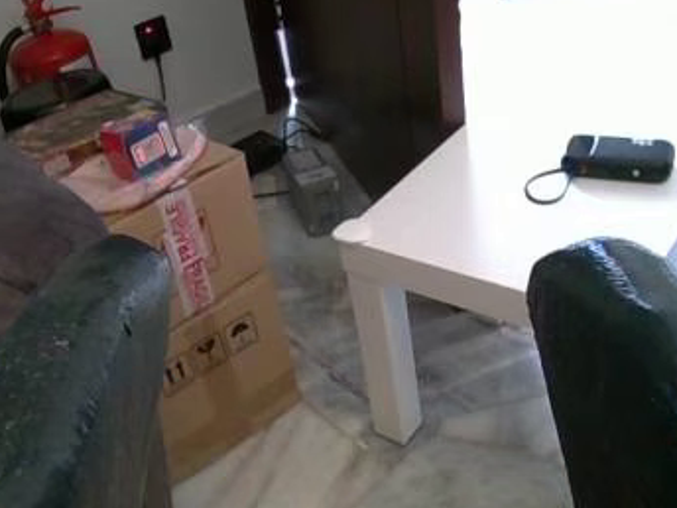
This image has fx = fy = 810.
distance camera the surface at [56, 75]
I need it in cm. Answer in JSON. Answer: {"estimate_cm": 134.6}
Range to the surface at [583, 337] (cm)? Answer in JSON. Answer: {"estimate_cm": 8.8}
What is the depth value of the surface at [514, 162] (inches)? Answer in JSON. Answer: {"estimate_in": 39.0}
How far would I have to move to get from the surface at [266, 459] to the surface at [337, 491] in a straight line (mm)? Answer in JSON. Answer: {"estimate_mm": 115}
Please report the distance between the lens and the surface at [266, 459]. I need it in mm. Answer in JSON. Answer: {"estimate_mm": 1101}
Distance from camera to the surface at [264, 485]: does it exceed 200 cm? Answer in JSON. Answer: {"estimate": false}
